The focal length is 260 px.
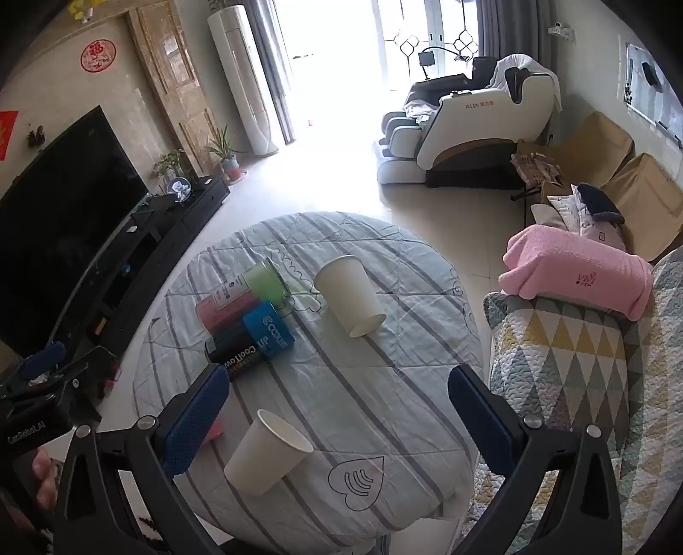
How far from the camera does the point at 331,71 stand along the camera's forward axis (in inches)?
93.36

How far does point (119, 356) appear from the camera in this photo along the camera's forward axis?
117.1 centimetres

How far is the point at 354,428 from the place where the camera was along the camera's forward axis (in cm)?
27.1

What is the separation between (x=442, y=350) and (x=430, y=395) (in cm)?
6.1

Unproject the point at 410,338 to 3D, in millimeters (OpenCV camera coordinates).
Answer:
(93, 58, 322)

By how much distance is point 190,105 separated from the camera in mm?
1527

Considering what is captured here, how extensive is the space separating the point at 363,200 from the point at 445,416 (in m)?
1.568

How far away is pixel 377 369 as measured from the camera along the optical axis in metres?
0.308

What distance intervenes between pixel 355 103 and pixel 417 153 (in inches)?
79.91

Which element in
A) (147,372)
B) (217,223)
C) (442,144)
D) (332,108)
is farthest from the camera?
(332,108)

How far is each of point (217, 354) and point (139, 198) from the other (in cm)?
175.4

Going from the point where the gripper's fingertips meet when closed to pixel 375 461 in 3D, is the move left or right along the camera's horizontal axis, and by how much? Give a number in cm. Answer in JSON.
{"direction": "right", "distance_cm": 4.1}

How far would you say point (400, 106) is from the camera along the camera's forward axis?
6.858 ft

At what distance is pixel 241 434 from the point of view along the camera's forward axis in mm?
282

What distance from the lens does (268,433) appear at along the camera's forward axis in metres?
0.218

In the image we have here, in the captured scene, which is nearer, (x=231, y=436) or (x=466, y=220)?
(x=231, y=436)

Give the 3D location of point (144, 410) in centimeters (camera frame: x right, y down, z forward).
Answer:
(-30.9, 19.0, 30.9)

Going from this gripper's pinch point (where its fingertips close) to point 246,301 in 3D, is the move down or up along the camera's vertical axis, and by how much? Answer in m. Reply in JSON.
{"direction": "up", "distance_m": 0.025}

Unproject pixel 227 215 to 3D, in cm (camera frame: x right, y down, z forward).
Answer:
(-81.9, -58.4, 181.1)

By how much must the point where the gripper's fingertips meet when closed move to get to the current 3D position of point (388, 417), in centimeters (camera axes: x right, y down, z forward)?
(5.8, 10.4, 14.2)

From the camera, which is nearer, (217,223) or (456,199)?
(456,199)

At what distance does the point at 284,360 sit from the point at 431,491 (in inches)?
9.74

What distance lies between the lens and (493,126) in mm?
1130

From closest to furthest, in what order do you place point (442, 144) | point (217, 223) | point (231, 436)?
point (231, 436) < point (442, 144) < point (217, 223)

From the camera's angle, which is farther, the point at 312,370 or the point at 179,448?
the point at 312,370

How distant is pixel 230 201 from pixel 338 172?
0.903 metres

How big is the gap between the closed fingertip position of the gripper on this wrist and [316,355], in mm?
209
